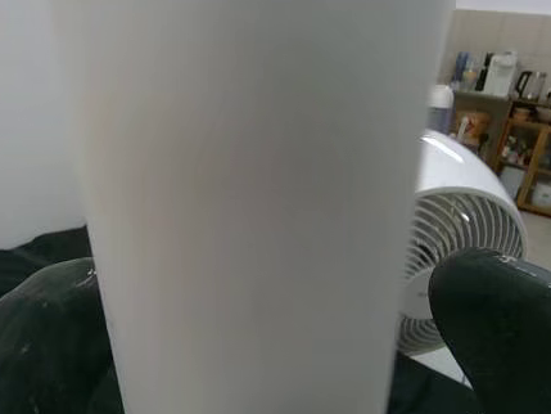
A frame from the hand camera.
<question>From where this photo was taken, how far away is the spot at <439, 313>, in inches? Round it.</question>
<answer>about 4in</answer>
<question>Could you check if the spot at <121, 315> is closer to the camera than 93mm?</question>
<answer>yes</answer>
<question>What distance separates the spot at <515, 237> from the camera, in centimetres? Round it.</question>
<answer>about 58cm</answer>
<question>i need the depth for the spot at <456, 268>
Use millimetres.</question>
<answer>about 97mm</answer>
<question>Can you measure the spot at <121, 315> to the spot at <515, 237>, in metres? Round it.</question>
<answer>about 0.59m</answer>
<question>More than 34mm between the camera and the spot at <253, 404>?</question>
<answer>yes</answer>
